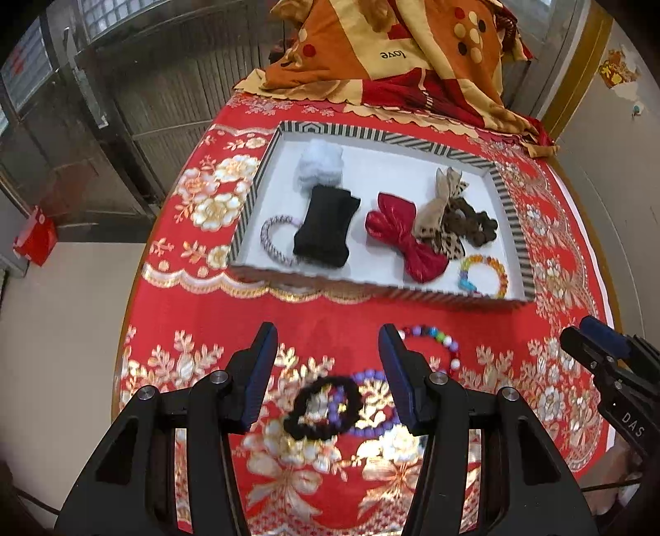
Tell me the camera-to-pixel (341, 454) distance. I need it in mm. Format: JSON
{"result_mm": 181}
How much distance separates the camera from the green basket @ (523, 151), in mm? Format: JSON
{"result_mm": null}
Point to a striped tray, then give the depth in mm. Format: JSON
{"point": [510, 206], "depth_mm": 276}
